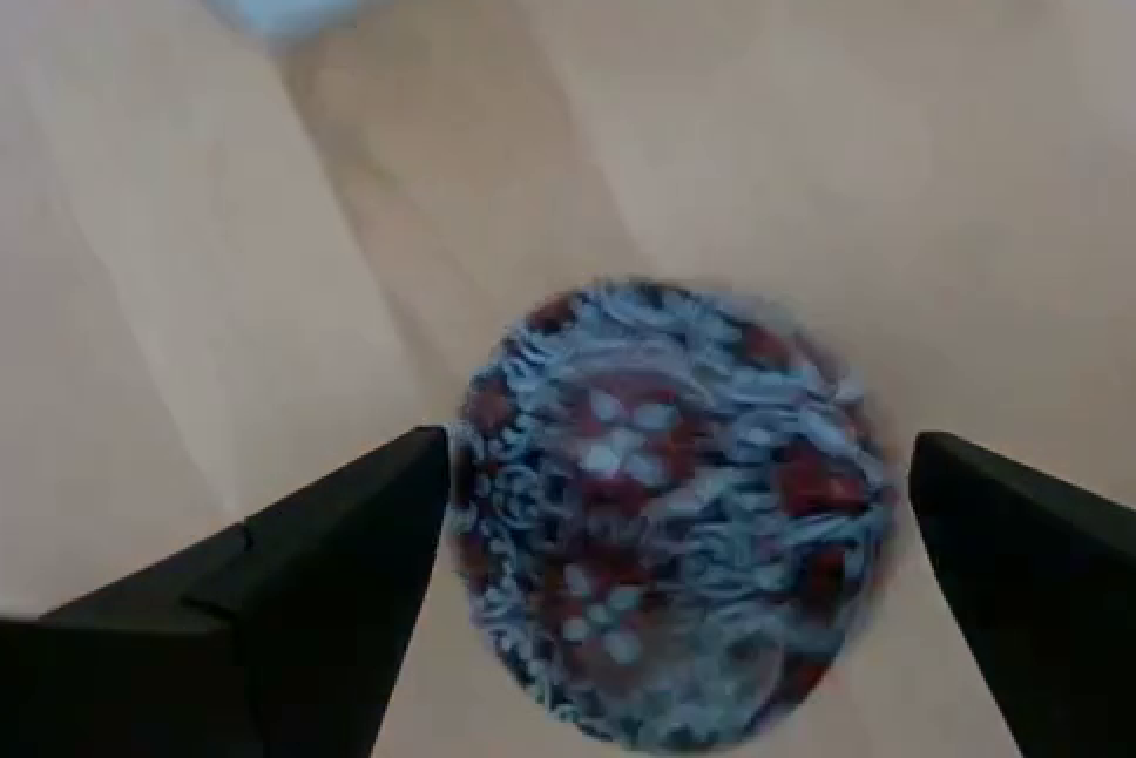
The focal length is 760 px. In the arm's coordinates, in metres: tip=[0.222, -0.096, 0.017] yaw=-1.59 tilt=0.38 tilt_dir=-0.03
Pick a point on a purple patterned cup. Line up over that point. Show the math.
Purple patterned cup: pixel (679, 515)
Where the gripper would land: (691, 465)
Error right in the image ≈ -0.002 m
Error up in the image ≈ -0.005 m
Image right, in the arm's axes = (cos(yaw), sin(yaw)) = (cos(-1.59), sin(-1.59)) = (-0.019, -1.000)
Image up, in the arm's axes = (-sin(yaw), cos(yaw)) = (1.000, -0.019)
Move = error right * image right + error up * image up = -0.002 * (-0.019, -1.000) + (-0.005) * (1.000, -0.019) = (-0.005, 0.002) m
Target = tip + move = (0.222, -0.096) + (-0.005, 0.002) = (0.217, -0.094) m
Distance to move = sqrt((-0.005)^2 + 0.002^2) = 0.005 m
Lined up already (within 0.02 m)? 0.005 < 0.02, so yes
